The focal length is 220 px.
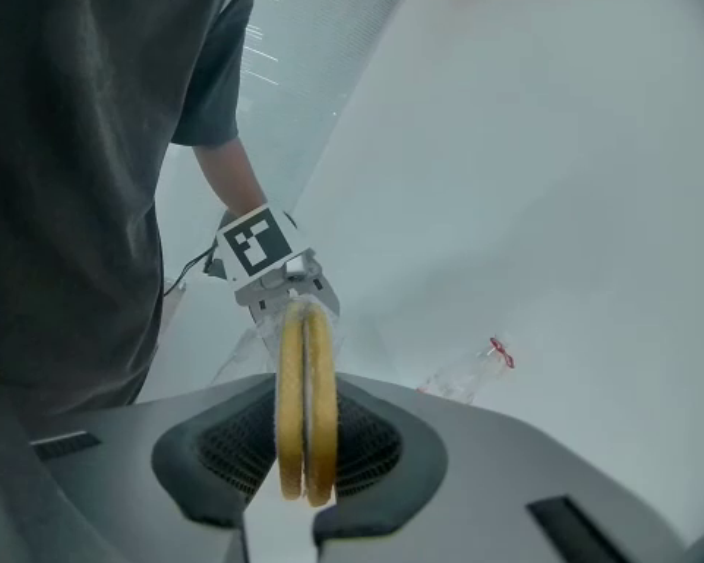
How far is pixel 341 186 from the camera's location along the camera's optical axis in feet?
3.470

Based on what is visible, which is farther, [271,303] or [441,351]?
[441,351]

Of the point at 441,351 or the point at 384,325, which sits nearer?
the point at 441,351

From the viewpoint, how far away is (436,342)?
0.559 meters

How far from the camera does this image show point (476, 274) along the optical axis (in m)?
0.515

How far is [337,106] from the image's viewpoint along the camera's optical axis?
0.980 metres

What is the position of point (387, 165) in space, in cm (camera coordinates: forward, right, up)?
(82.0, 15.2, 45.5)

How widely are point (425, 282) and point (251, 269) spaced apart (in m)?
0.532

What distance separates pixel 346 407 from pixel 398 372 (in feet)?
1.990

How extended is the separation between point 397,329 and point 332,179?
883 mm

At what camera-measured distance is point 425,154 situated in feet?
2.245

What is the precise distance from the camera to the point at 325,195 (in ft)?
3.846

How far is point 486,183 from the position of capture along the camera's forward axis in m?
0.525

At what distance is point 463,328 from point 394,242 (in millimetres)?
366

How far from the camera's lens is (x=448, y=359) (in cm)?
52.0

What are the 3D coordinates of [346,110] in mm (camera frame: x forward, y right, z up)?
(1003, 3, 920)

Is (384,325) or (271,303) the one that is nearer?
(271,303)

